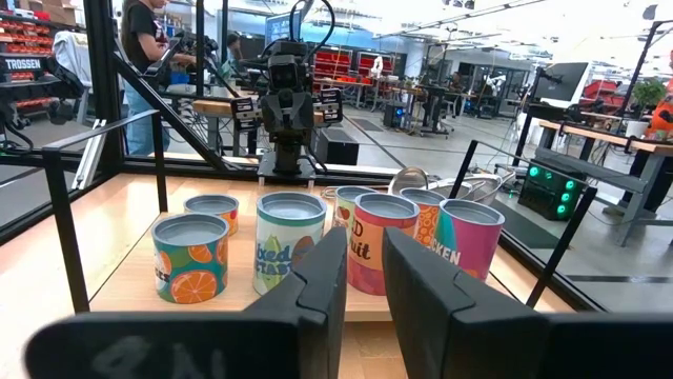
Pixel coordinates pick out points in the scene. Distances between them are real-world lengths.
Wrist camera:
[request] Please give distance of the point at (459,39) from the point at (650,281). Roughly is fine. Reply in plain English.
[reply] Straight line: 11 feet.
[request] What's the depth of the point at (606,86) in this frame? Roughly is fine. Reply in plain English.
[reply] Looks like 11 feet.
[request] Are the camera and the point at (15,243) separated by more than 0.6 feet?
[reply] yes
[request] I need to know: is the point at (515,52) over 9 feet from the camera?
[reply] yes
[request] Can you tell me which is farther away, the point at (76,138) or the point at (459,39)? Reply in plain English.
[reply] Looks like the point at (459,39).
[request] How far off is the point at (650,281) from whoever took this picture? Roughly is fine. Reply in plain English.
[reply] I'd estimate 7 feet.
[request] How far does the point at (417,31) lie from the point of view of this shot? Roughly is fine. Reply in plain English.
[reply] 14 feet.
